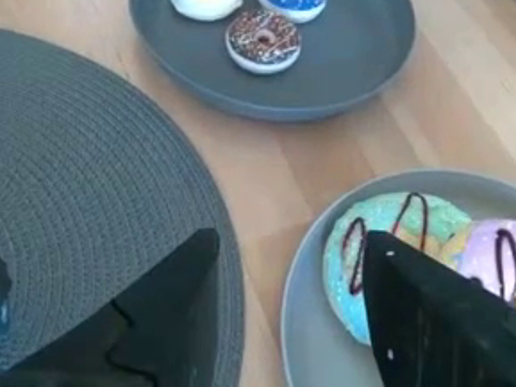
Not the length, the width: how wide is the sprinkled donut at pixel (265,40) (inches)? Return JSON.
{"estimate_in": 1.9}
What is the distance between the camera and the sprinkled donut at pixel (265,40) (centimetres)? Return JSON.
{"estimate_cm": 37.2}
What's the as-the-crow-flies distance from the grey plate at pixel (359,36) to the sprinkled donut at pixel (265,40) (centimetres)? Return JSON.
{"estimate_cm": 7.6}
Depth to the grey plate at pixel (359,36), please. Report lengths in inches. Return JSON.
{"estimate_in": 16.0}
